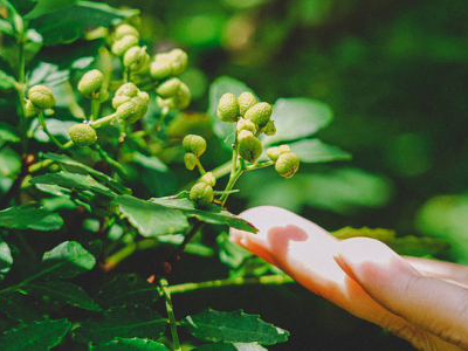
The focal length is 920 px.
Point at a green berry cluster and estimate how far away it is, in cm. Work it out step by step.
Pixel: (252, 126)
Edges: (225, 94), (291, 174)
Size in pixels = √((291 - 225)² + (174 - 94)²) = 104 px
Physical size ≈ 2.6 cm
Depth = focal length · physical size / size in pixels = 920 · 2.6 / 104 = 23.0 cm
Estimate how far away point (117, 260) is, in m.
0.260
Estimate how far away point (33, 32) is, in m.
0.248
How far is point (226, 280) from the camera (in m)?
0.275
